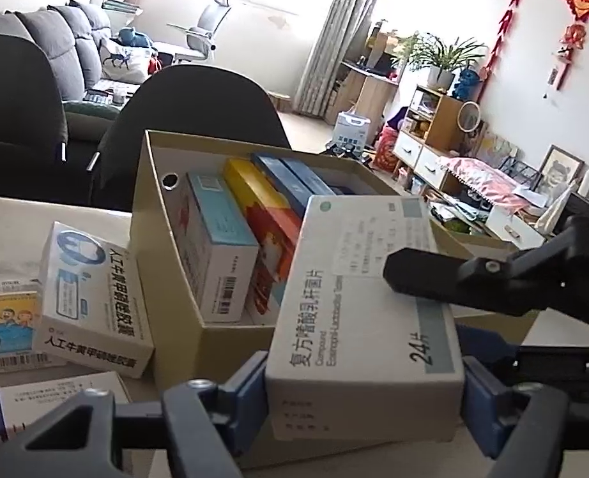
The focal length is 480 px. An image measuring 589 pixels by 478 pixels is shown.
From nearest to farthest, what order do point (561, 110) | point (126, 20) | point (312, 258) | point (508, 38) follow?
point (312, 258), point (561, 110), point (508, 38), point (126, 20)

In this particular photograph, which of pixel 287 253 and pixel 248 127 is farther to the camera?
pixel 248 127

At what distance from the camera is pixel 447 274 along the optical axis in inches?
5.94

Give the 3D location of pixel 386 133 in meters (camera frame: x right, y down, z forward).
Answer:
(0.743, -0.884, 3.829)

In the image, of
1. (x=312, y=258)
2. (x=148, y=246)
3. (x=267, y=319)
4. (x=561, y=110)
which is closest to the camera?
(x=312, y=258)

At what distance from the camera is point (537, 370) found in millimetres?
192

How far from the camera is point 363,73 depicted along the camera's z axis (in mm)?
4378

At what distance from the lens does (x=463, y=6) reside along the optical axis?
348.4 centimetres

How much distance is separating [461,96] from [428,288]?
11.580 ft

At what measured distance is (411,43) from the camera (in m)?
3.562

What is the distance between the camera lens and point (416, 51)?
137.28 inches

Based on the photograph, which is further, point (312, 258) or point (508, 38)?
point (508, 38)

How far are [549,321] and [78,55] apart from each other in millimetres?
2378

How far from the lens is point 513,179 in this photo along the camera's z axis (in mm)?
2790

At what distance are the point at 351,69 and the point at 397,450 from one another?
4.801 m

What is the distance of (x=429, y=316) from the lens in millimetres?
142

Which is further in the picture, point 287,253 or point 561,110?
point 561,110

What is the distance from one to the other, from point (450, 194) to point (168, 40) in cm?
302.6

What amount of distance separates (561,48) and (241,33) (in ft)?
10.160

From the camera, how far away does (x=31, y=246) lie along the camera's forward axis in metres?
0.406

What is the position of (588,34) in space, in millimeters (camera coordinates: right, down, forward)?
(1747, -1293, 2316)

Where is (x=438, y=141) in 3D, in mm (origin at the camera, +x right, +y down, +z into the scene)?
(1029, -714, 3294)

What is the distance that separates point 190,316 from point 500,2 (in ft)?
12.292
